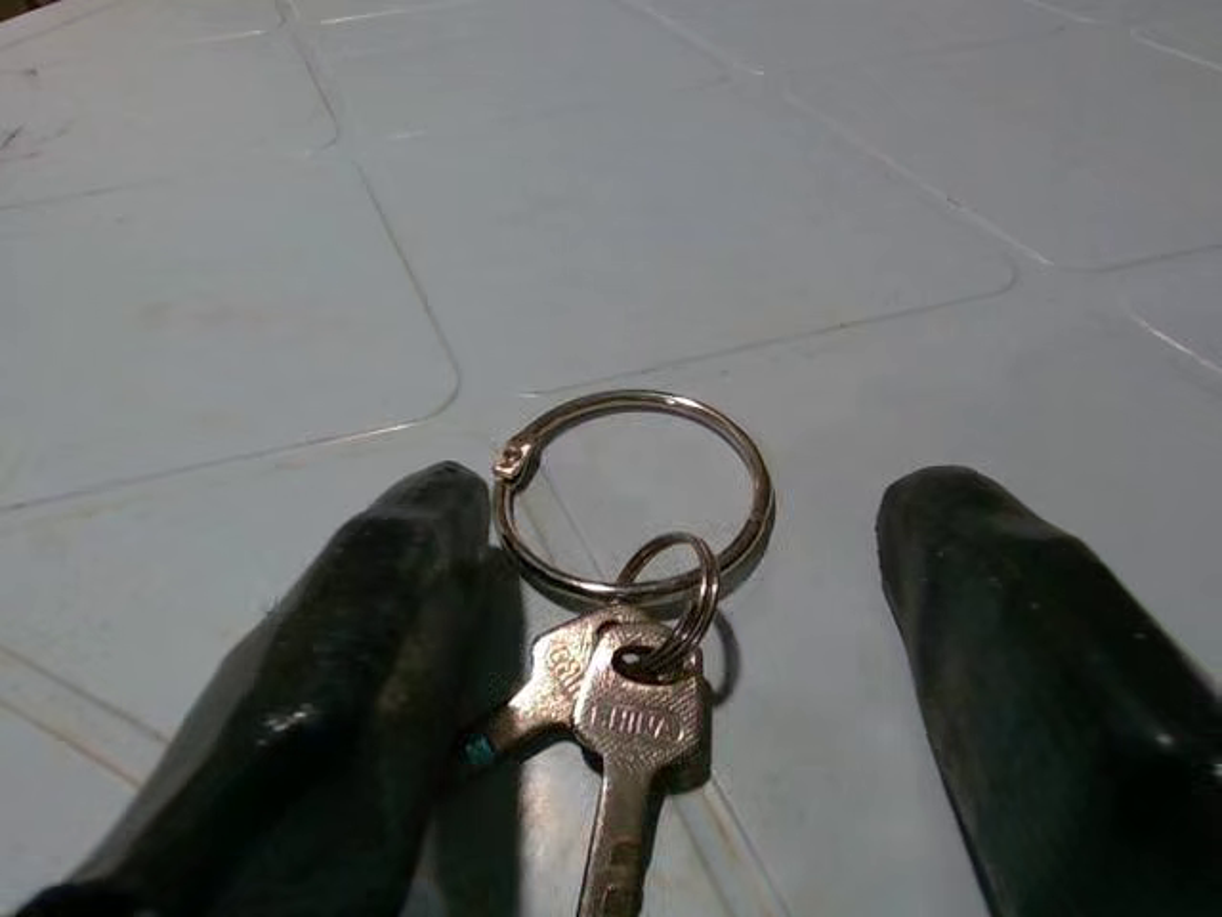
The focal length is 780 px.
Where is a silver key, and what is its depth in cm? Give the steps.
Location: (537, 711)
Opposite edges: (490, 766), (612, 606)
Apparent size = √((612 − 490)² + (766 − 606)²) = 201 px
Physical size ≈ 2.4 cm
Depth = focal length × physical size / apparent size = 780 × 2.4 / 201 = 9.3 cm
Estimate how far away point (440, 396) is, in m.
0.132
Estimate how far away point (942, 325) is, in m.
0.138
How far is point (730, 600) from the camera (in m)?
0.100
